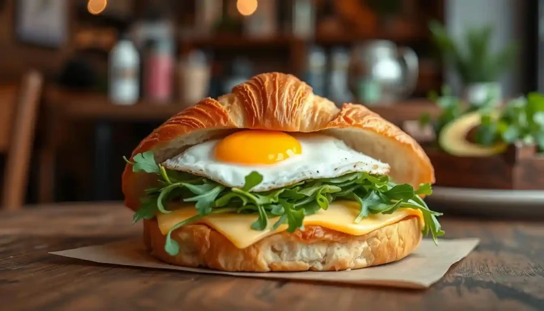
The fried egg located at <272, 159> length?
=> Best guess, 10.7 centimetres.
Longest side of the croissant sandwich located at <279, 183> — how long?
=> 14.6 centimetres, roughly.
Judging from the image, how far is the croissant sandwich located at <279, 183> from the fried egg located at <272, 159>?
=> They're about 1.8 centimetres apart.
